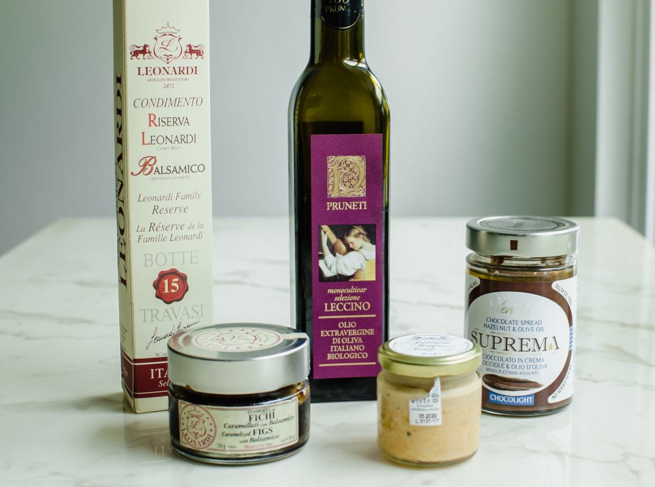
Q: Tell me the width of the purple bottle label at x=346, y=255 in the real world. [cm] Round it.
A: I'd estimate 4 cm.
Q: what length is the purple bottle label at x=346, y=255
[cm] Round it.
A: About 14 cm.
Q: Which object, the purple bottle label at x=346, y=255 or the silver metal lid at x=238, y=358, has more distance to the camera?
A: Farther: the purple bottle label
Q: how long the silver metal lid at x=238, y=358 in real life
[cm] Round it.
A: I'd say 7 cm.
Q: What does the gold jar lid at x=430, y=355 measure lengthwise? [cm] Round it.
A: Estimated 5 cm.
